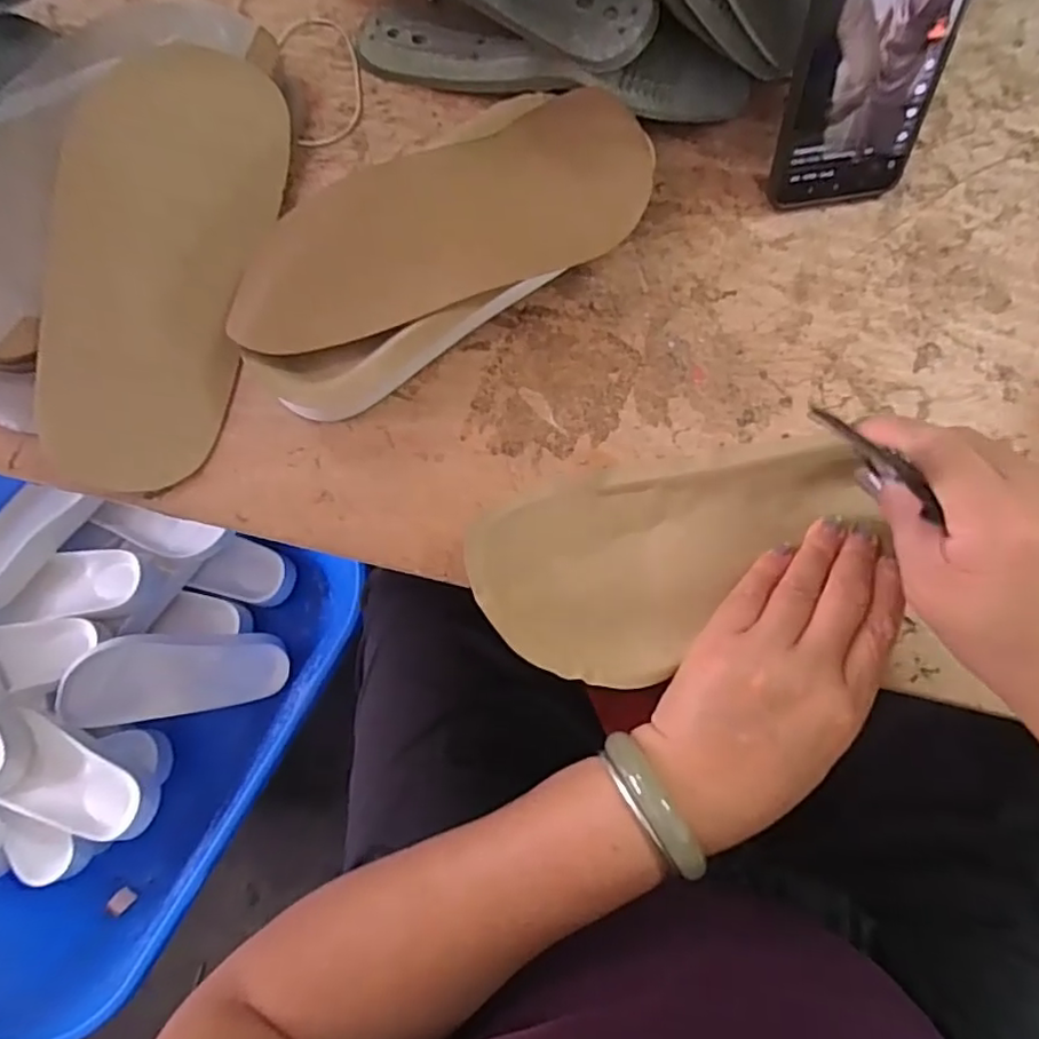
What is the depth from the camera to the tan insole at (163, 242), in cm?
37.4
